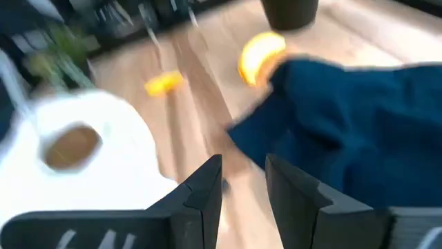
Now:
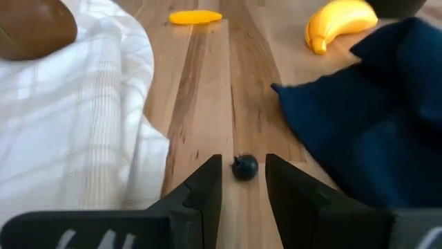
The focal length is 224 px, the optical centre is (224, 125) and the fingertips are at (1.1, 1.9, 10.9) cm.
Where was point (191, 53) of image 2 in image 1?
[171, 114]
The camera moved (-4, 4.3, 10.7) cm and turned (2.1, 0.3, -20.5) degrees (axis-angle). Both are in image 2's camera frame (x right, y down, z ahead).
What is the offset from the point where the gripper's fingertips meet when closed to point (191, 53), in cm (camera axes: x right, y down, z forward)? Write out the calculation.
Same point in image 1: (171, 114)
Lens distortion: small
Corrected for the turn = (171, 114) rotated by (-2.1, -0.3, 20.5) degrees = (176, 104)
Disparity in y = 104 - 53 = 51 px
Pixels from centre = 104 - 125 = -21 px
Depth = (focal length * move down - pixels from centre * move ahead) / disparity = (224 * 4.3 - (-21) * 10.7) / 51 = (963.2 - (-224.7)) / 51 = 1187.9 / 51 = 23.3 cm
Right of the camera = (x - centre x) * depth / focal length = (191 - 224) * 23.3 / 224 = -3.4 cm
Down from the camera = (y - centre y) * depth / focal length = (53 - 125) * 23.3 / 224 = -7.5 cm
Offset = (right, down, depth) - fingertips = (-3.4, -7.5, 23.3) - (1.1, 1.9, 10.9) = (-4.5, -9.4, 12.4) cm
Would closing now pinch that exact spot? no
